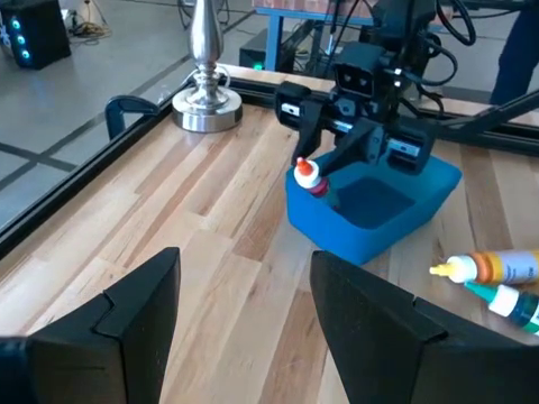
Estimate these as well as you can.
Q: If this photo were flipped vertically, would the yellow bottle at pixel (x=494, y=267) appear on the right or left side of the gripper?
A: right
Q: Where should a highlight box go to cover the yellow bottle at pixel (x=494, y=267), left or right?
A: right
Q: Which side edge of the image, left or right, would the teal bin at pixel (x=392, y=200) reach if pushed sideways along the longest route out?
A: left
